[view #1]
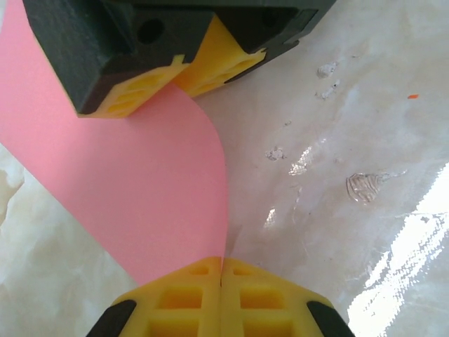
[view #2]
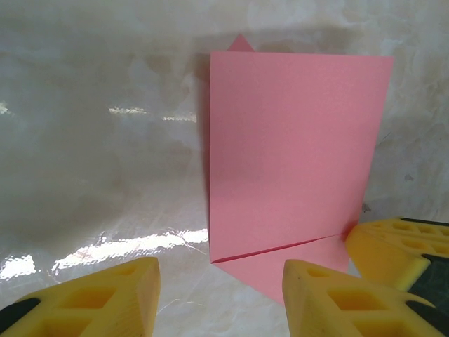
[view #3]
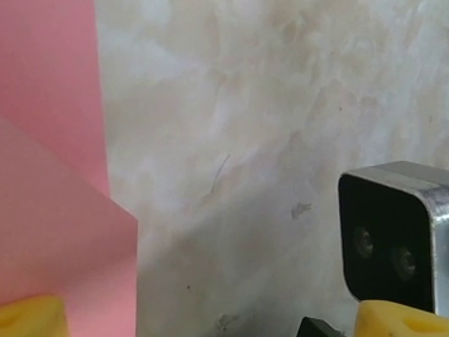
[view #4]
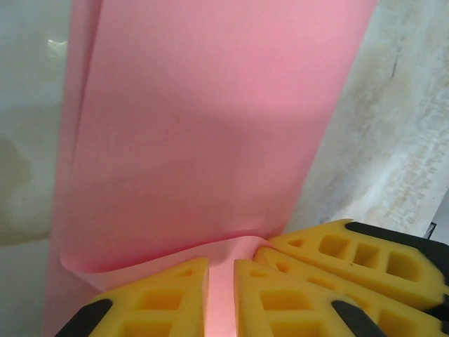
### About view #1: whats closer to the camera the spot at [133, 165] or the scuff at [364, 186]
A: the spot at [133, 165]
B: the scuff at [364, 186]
B

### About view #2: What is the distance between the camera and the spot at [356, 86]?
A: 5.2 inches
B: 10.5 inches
A

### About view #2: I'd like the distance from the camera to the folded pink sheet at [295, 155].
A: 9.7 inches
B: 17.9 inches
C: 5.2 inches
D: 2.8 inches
C

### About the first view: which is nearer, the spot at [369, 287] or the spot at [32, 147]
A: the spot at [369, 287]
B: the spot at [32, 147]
A

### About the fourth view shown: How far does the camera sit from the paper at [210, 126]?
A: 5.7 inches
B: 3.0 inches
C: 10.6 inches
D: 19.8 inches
B

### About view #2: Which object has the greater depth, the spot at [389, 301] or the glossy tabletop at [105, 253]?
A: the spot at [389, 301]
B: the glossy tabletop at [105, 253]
B

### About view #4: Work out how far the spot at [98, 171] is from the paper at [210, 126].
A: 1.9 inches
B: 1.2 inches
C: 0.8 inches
B

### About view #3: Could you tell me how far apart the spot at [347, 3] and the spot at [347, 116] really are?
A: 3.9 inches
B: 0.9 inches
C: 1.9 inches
C

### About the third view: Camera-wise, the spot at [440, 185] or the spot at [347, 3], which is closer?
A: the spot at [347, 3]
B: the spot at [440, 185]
B

